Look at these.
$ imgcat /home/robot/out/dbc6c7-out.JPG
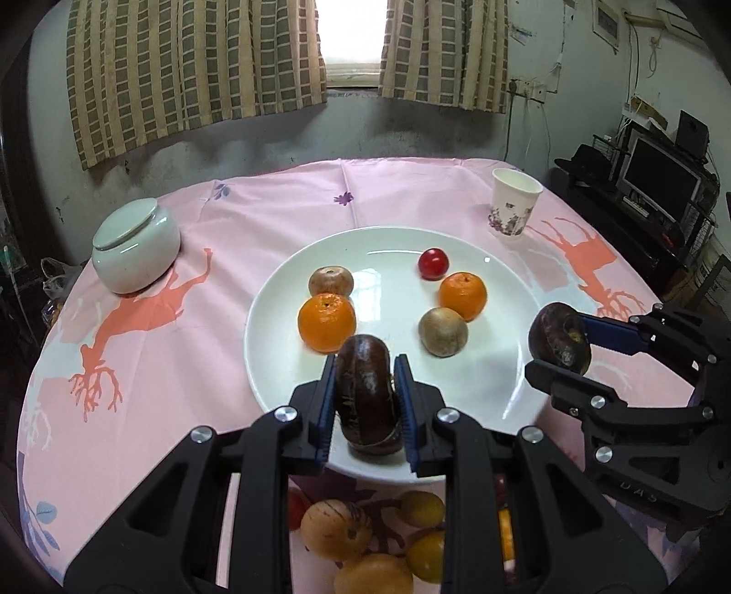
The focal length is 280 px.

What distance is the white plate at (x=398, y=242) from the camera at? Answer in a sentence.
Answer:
Relative to the camera, the white plate at (x=398, y=242) sits at a depth of 30.3 cm.
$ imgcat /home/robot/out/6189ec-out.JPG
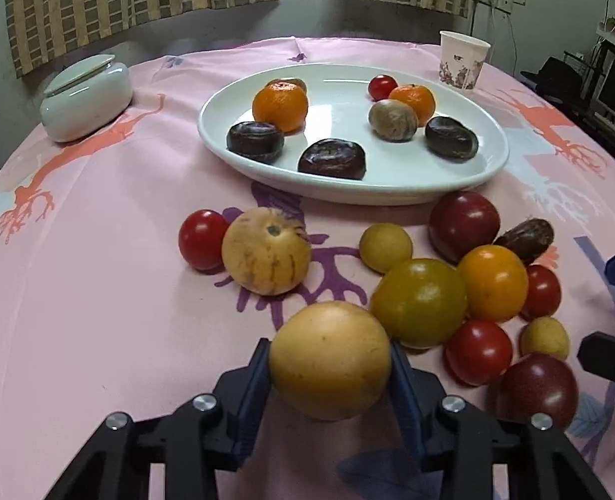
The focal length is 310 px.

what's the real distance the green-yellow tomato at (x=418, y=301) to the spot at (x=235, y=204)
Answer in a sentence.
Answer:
Measured point to point, the green-yellow tomato at (x=418, y=301) and the spot at (x=235, y=204) are 12.4 cm apart.
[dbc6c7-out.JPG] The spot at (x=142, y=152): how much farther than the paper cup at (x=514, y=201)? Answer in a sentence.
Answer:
Taking the paper cup at (x=514, y=201) as the reference, the spot at (x=142, y=152) is farther away by 36.2 cm.
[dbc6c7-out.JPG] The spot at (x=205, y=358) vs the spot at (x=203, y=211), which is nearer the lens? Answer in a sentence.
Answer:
Of the spot at (x=205, y=358) and the spot at (x=203, y=211), nearest the camera position is the spot at (x=205, y=358).
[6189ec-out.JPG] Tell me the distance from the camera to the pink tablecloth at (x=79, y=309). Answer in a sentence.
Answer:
The distance between the lens and the pink tablecloth at (x=79, y=309) is 13.8 cm.
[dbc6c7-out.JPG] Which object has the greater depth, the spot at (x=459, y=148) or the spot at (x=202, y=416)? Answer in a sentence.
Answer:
Checking the spot at (x=459, y=148) against the spot at (x=202, y=416), the farther from the camera turns out to be the spot at (x=459, y=148).
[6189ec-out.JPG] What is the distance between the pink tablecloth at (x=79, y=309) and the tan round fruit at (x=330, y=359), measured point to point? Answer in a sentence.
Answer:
The distance from the pink tablecloth at (x=79, y=309) to the tan round fruit at (x=330, y=359) is 14.6 cm.
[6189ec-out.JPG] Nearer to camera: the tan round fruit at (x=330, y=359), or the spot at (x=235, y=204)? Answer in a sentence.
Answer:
For the tan round fruit at (x=330, y=359) versus the spot at (x=235, y=204), closer to the camera is the tan round fruit at (x=330, y=359).
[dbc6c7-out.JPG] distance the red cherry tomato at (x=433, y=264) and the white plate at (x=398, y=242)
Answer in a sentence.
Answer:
The white plate at (x=398, y=242) lies at a distance from the red cherry tomato at (x=433, y=264) of about 5.1 cm.
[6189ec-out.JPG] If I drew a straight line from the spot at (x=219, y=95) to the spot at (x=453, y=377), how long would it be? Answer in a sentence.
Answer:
Taking depth into account, the spot at (x=219, y=95) and the spot at (x=453, y=377) are 27.6 cm apart.
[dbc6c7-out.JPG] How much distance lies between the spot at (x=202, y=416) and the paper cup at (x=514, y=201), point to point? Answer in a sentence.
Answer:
The distance of the spot at (x=202, y=416) from the paper cup at (x=514, y=201) is about 39.8 cm.
